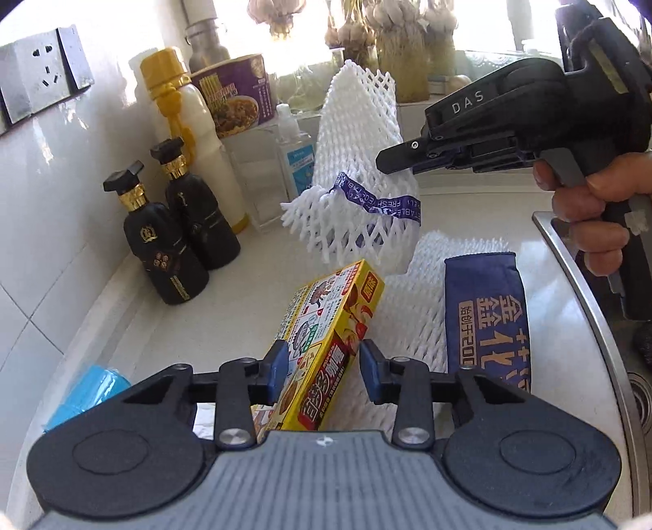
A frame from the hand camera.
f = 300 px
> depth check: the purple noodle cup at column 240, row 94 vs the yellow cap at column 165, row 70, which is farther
The purple noodle cup
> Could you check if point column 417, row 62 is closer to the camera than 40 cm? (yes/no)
Yes
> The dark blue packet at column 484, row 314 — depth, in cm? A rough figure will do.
16 cm
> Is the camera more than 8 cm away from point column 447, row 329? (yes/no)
Yes
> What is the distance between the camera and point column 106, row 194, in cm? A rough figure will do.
23 cm
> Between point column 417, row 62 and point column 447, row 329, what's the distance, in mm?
297 mm
